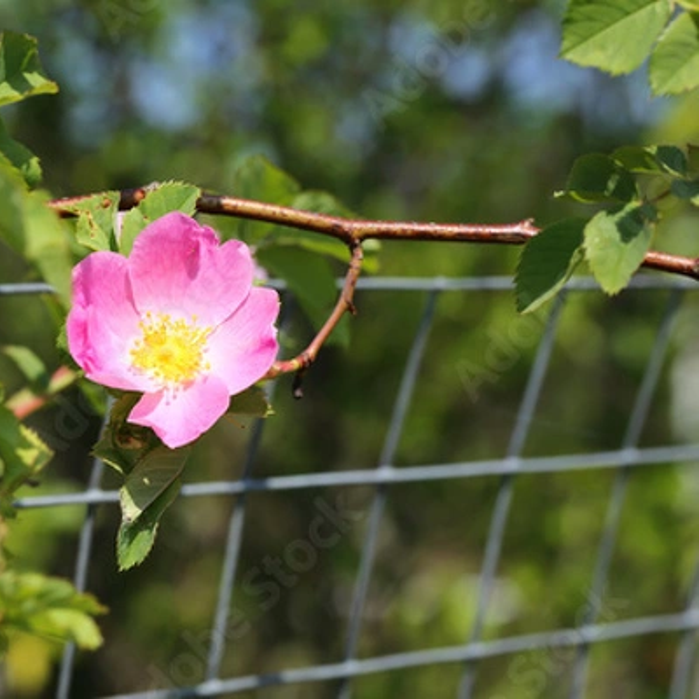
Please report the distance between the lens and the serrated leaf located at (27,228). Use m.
approx. 0.315 meters
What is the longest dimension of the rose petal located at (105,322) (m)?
approx. 0.028 meters
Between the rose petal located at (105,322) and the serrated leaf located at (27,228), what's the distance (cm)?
approx. 7.0 centimeters
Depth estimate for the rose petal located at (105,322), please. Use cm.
approx. 38.3 centimeters
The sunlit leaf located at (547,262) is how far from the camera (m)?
approx. 0.408 meters
